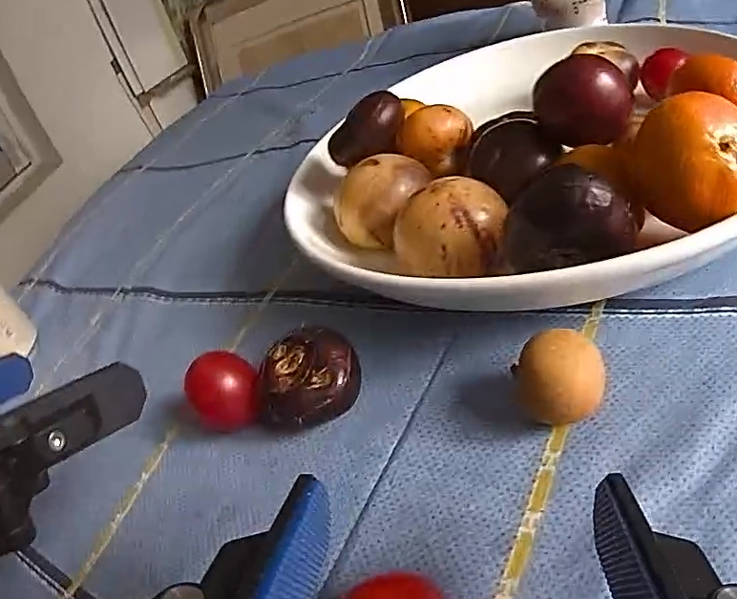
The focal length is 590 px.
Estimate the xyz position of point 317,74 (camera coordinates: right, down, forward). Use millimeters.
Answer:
(-60, -238, 595)

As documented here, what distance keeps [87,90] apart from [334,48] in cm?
101.8

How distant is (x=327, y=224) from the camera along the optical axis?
0.272m

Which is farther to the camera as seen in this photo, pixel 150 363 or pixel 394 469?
pixel 150 363

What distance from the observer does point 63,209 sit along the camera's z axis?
52.40 inches

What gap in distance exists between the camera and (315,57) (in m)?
0.654

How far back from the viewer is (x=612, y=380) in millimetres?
173

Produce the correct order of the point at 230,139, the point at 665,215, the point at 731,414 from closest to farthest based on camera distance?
1. the point at 731,414
2. the point at 665,215
3. the point at 230,139

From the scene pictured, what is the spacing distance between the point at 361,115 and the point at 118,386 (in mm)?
161

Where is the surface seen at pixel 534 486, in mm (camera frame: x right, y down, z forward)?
(46, 53, 157)

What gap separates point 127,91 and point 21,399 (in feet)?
4.447

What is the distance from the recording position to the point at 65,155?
1.323 meters

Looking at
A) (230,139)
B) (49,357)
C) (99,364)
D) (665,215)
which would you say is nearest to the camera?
(665,215)

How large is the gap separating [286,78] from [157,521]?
54.1cm

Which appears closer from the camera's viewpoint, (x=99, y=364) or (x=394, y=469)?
(x=394, y=469)

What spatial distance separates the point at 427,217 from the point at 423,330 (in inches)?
1.76

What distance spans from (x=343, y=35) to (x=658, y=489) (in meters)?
1.374

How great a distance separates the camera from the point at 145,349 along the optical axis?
307mm

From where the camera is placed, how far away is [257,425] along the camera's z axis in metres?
0.223

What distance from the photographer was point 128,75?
144.0cm

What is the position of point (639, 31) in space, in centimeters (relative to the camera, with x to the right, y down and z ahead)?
(15.8, -16.9, 30.6)

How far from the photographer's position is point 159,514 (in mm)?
209

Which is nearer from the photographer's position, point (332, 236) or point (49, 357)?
point (332, 236)
